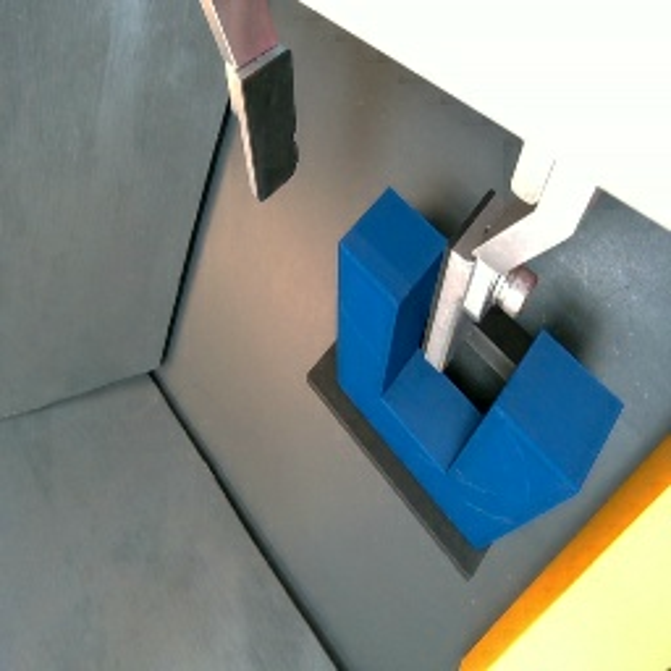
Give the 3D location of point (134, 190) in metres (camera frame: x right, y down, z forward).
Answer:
(-0.147, -0.083, 0.310)

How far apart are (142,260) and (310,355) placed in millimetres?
158

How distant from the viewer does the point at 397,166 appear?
0.23m

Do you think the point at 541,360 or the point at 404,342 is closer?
the point at 541,360

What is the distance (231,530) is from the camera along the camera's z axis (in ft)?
1.12

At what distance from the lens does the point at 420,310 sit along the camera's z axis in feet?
0.57

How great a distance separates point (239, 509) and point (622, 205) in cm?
31.2

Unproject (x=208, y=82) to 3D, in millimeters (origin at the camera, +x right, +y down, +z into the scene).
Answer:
(-84, -132, 284)

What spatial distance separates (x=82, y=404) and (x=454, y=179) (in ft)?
1.20

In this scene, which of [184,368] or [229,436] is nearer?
[229,436]

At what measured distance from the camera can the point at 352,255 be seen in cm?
15.1

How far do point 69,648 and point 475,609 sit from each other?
0.31 metres

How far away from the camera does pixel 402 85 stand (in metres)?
0.23

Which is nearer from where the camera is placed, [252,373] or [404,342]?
[404,342]

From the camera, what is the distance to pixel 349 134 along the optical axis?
0.815 feet

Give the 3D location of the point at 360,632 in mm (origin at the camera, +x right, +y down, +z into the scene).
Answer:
(24, 163, 296)

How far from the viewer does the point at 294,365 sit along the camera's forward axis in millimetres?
297

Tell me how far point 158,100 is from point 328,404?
0.20 metres

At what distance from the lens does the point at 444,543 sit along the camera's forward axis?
0.682ft

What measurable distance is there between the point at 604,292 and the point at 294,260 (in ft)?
0.59

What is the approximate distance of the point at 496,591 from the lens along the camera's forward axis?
0.23 meters

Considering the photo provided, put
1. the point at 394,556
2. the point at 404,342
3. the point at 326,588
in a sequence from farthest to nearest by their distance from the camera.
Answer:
the point at 326,588, the point at 394,556, the point at 404,342

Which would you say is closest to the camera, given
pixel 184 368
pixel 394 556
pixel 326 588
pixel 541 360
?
pixel 541 360
